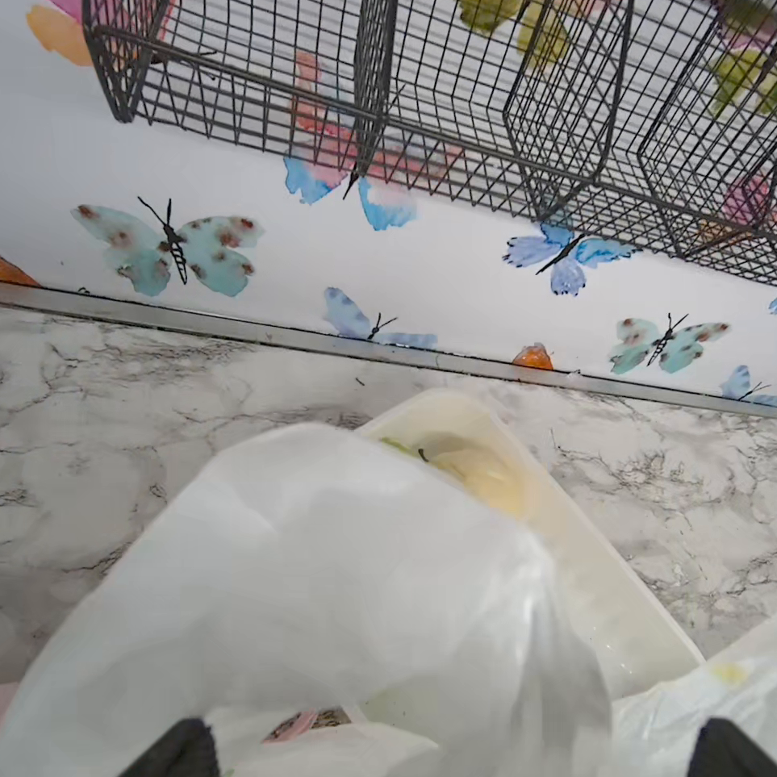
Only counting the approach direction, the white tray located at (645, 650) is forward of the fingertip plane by 11.3 in.
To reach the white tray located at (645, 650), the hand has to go right.
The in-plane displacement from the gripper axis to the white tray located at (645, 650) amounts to 7.0 in right and 11.4 in down.
